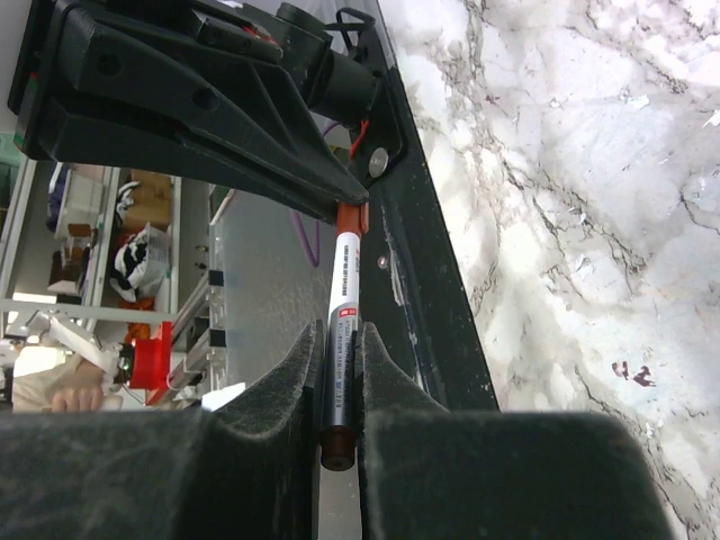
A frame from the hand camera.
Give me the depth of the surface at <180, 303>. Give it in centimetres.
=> I'd estimate 207.2 centimetres.
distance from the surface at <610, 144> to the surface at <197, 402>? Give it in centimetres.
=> About 86.8 centimetres.
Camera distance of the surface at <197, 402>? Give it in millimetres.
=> It's roughly 893 millimetres from the lens.
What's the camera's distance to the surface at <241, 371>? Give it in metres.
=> Somewhere near 0.675 metres.
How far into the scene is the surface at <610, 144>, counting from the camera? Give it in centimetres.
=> The depth is 25.4 centimetres.
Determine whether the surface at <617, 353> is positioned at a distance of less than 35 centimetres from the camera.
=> Yes.
